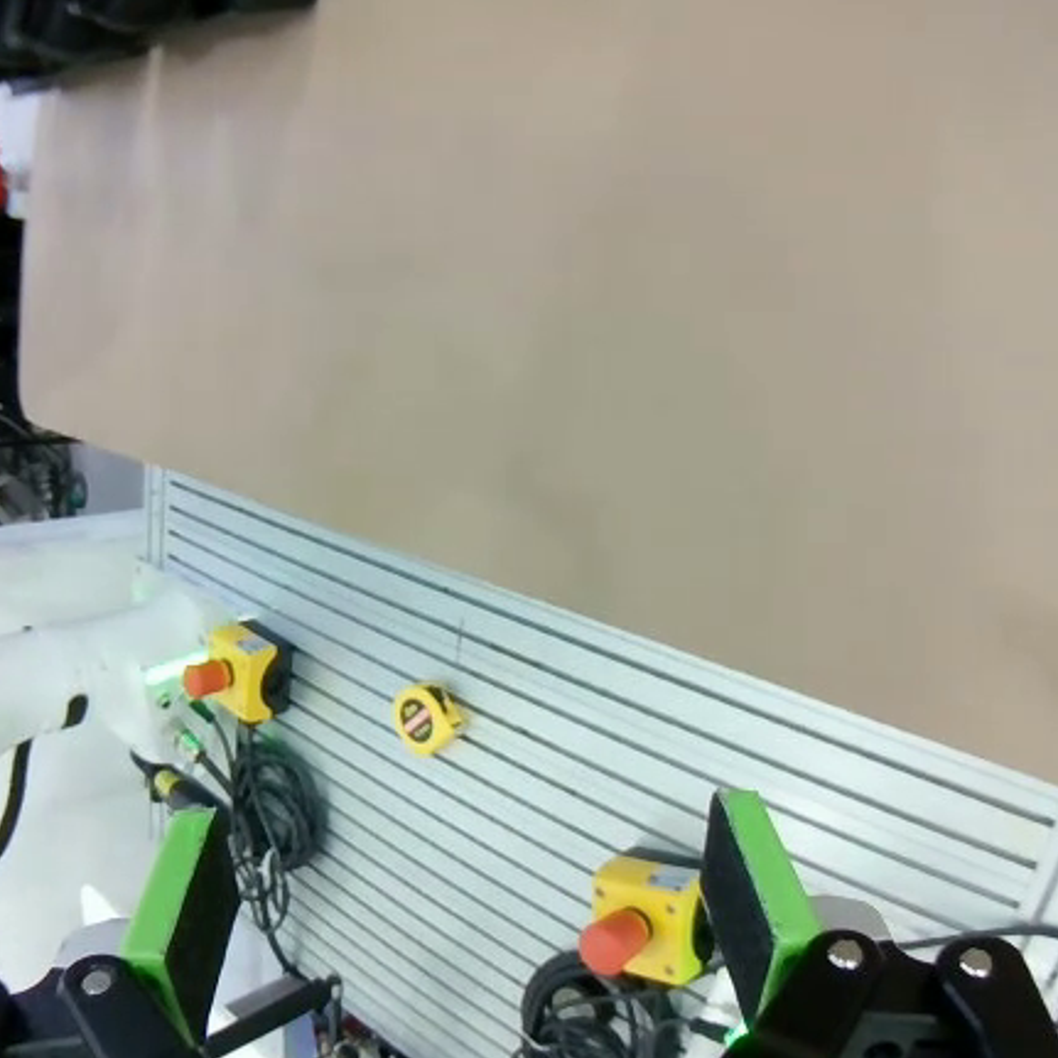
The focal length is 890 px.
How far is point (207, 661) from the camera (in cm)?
85.4
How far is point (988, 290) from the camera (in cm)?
31.4
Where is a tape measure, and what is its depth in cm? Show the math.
Position in the image: (430, 720)
Opposite edges: (408, 691), (444, 744)
Span in pixels = sqrt((444 - 408)^2 + (744 - 691)^2) = 64 px
Actual span: about 5.5 cm
Depth = focal length * actual span / span in pixels = 890 * 5.5 / 64 = 76.5 cm
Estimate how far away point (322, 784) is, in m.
0.897
